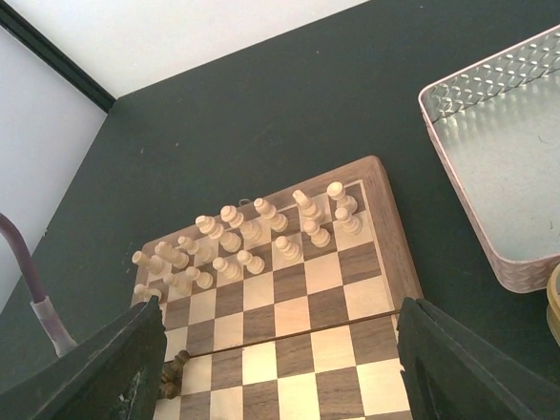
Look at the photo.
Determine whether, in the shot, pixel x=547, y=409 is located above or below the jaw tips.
Below.
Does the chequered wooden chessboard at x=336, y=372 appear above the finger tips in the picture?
No.
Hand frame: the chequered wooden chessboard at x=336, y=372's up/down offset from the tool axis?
15.1 centimetres down.
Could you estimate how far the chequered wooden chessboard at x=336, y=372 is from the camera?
25.5 centimetres.
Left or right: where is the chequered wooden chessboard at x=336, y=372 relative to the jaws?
Right.
